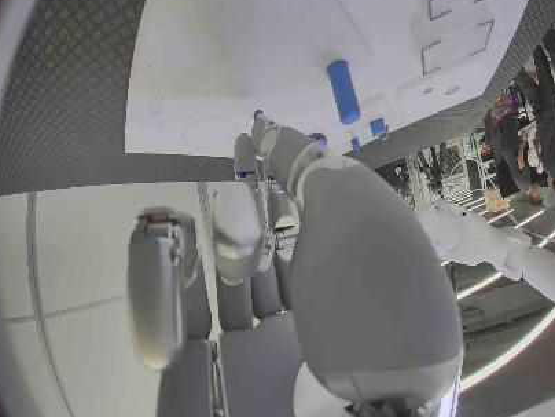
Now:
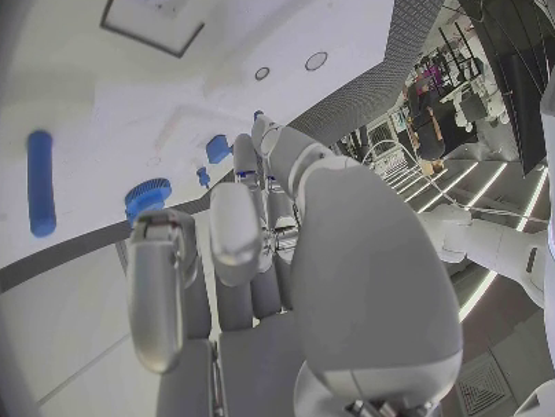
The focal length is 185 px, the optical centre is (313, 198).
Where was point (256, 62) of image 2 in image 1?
[430, 84]
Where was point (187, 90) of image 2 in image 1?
[396, 85]
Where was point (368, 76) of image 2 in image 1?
[469, 103]
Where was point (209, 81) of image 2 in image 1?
[407, 85]
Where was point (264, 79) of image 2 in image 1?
[427, 93]
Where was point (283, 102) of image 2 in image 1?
[422, 109]
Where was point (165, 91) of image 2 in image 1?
[389, 81]
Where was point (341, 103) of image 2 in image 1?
[445, 119]
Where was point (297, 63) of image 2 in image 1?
[444, 89]
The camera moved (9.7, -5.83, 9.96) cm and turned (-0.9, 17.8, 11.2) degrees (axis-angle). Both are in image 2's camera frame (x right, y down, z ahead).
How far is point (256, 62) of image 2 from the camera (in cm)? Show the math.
Match in image 1: (430, 84)
Lens distortion: too large to triangulate
Depth by eye ≈ 11.4 cm
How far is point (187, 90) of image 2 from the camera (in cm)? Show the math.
Match in image 1: (396, 85)
Lens distortion: too large to triangulate
Depth by eye ≈ 9.9 cm
